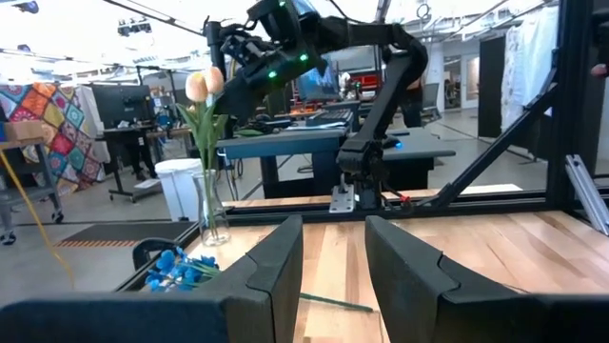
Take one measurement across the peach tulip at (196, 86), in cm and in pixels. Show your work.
Actual size: about 4.4 cm
Edge pixels: (196, 72), (196, 101)
Size in pixels = 101 - 72 = 29 px
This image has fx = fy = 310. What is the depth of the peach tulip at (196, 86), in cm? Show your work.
Distance from the camera = focal length * actual size / size in pixels = 310 * 4.4 / 29 = 47.0 cm
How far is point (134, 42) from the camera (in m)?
4.514
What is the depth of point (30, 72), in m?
4.474
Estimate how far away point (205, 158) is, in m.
0.553
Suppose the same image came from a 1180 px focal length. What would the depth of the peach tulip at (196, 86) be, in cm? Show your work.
Distance from the camera = focal length * actual size / size in pixels = 1180 * 4.4 / 29 = 179.0 cm
